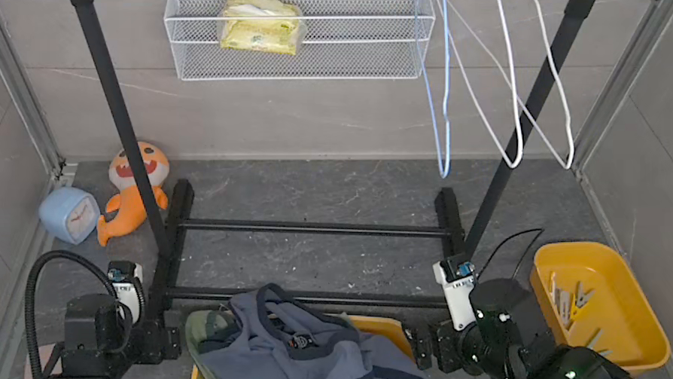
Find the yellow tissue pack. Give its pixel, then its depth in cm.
(251, 22), 87.9 cm
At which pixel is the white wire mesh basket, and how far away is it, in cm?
(235, 29), 88.2 cm
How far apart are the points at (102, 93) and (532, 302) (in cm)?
59.0
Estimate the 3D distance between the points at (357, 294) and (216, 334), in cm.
28.9
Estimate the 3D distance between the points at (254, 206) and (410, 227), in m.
0.326
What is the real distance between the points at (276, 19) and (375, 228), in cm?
46.7
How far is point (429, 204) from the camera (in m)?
1.157
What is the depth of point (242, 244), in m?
1.093
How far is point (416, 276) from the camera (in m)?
1.040
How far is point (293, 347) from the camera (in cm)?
79.9
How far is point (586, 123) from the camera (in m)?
1.192
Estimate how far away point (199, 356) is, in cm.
84.0
